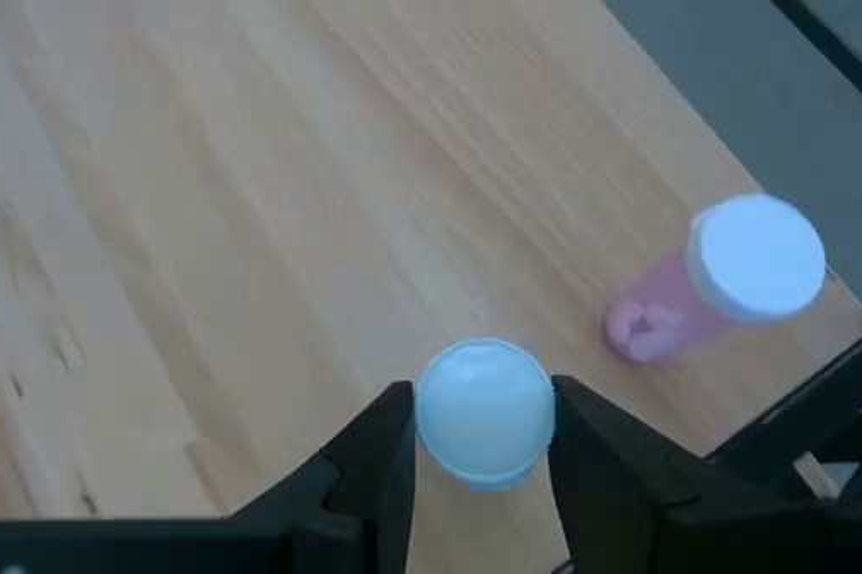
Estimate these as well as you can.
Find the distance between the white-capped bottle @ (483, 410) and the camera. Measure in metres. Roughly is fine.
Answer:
Approx. 0.10 metres
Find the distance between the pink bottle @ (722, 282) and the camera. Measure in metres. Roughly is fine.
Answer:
Approx. 0.11 metres
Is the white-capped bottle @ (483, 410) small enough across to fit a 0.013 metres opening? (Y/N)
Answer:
N
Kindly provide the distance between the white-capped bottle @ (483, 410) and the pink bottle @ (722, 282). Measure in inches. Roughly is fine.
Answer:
Approx. 2 inches
